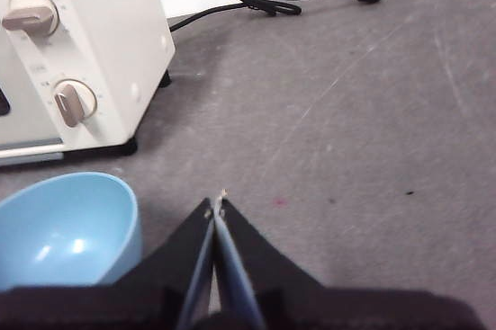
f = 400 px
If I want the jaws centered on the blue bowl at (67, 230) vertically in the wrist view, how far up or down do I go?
0.105 metres down
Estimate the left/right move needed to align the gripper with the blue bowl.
0.109 metres left
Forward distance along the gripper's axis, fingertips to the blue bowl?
0.138 metres
